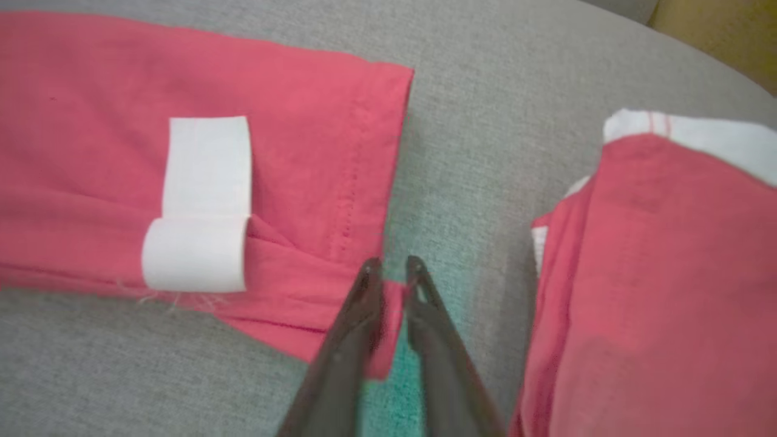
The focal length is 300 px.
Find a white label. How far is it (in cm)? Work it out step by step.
Pixel: (206, 199)
Endpoints: (162, 200), (250, 207)
Apparent size = sqrt((250 - 162)^2 + (207 - 200)^2) = 88 px
Physical size ≈ 3.1 cm
Distance = focal length * physical size / apparent size = 300 * 3.1 / 88 = 10.6 cm
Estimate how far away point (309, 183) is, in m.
0.110
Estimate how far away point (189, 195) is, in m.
0.103
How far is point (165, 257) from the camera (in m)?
0.090
